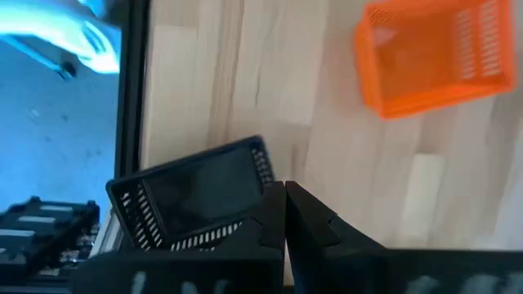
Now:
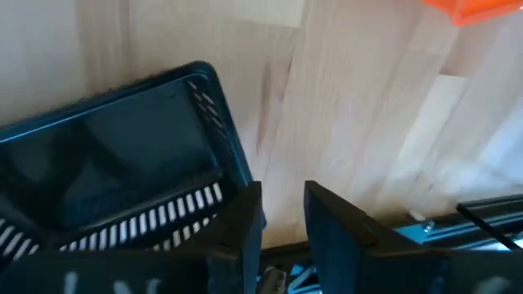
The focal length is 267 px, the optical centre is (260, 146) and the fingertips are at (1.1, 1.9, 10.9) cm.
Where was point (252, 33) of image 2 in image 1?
[286, 128]
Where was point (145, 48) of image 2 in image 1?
[234, 135]
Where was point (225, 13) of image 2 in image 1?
[273, 119]
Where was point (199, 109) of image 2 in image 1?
[257, 167]
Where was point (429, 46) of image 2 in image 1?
[400, 136]
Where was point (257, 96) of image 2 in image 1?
[289, 164]
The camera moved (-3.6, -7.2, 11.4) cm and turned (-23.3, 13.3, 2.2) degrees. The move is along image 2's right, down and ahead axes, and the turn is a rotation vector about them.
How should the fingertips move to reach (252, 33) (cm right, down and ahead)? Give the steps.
In image 1: (286, 128)
Lens distortion: small
With the camera's turn undone = (286, 128) rotated by (23.3, -13.3, -2.2) degrees = (219, 8)
Parallax in x = 219 - 252 = -33 px
Pixels from centre = 219 - 260 = -41 px
Depth = (focal length · move right - pixels from centre · move ahead) / parallax = (267 · (-3.6) - (-41) · 11.4) / (-33) = (-961.2 - (-467.4)) / (-33) = -493.8 / (-33) = 15.0 cm
Right of the camera = (x - centre x) · depth / focal length = (252 - 260) · 15.0 / 267 = -0.4 cm
Down from the camera = (y - centre y) · depth / focal length = (33 - 146) · 15.0 / 267 = -6.3 cm
From the fingertips = (right, down, depth) - fingertips = (-0.4, -6.3, 15.0) - (1.1, 1.9, 10.9) = (-1.5, -8.2, 4.1) cm
Between the fingers? no
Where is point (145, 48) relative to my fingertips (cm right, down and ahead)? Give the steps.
In image 1: (234, 135)
Lens distortion: small
With the camera's turn undone = (234, 135) rotated by (23.3, -13.3, -2.2) degrees = (158, 16)
Parallax in y = 16 - 48 = -32 px
Pixels from centre = 16 - 146 = -130 px
Depth = (focal length · move down - pixels from centre · move ahead) / parallax = (267 · (-7.2) - (-130) · 11.4) / (-32) = (-1922.4 - (-1482)) / (-32) = -440.4 / (-32) = 13.8 cm
Right of the camera = (x - centre x) · depth / focal length = (145 - 260) · 13.8 / 267 = -5.9 cm
Down from the camera = (y - centre y) · depth / focal length = (48 - 146) · 13.8 / 267 = -5.1 cm
From the fingertips = (right, down, depth) - fingertips = (-5.9, -5.1, 13.8) - (1.1, 1.9, 10.9) = (-7.0, -7.0, 2.9) cm
Between the fingers? no
